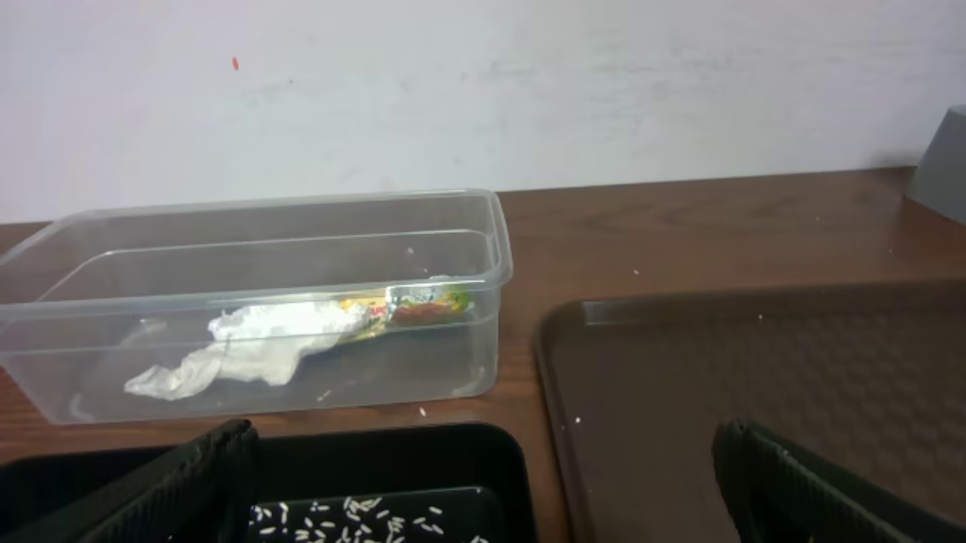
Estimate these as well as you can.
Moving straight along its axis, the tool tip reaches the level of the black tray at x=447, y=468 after 11.9 centimeters.
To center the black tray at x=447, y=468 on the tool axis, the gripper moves 2.1 centimeters left and 13.8 centimeters down.
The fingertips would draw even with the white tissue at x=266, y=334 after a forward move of 16.0 centimeters.
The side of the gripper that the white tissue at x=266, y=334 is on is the left.
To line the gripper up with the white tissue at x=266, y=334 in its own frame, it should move 12.3 centimeters left and 8.0 centimeters down.
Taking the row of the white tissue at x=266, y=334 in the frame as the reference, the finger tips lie below it.
